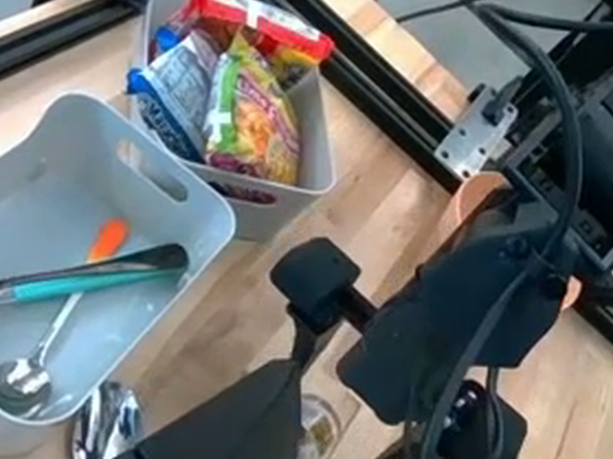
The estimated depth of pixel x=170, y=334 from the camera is 19.9 inches.
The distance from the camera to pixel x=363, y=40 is 30.6 inches.
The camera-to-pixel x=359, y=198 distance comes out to 26.4 inches.
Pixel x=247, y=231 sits 22.4 inches from the camera.
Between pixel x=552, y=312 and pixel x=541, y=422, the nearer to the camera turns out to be pixel x=552, y=312.
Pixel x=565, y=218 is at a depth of 12.1 inches.
